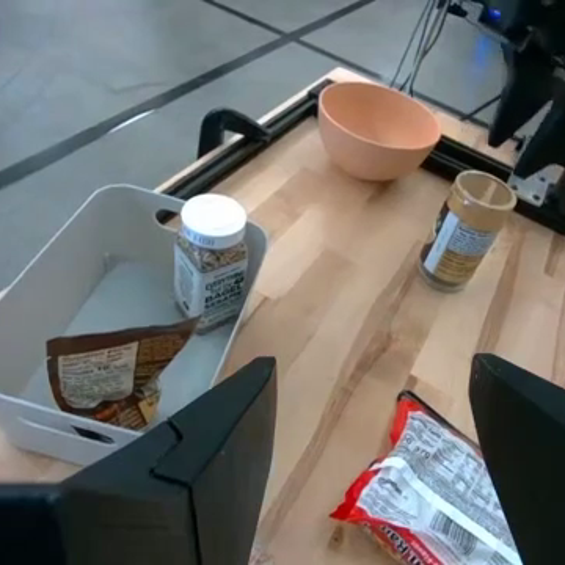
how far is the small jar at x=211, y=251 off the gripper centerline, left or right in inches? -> left: 4 inches
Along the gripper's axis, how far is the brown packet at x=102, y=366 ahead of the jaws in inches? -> 6 inches
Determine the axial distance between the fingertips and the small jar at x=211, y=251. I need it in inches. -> 10 inches
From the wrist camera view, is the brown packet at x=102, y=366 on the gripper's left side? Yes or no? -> yes
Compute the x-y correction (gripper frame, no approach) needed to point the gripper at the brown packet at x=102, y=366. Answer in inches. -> left: 5 inches, then down: 3 inches
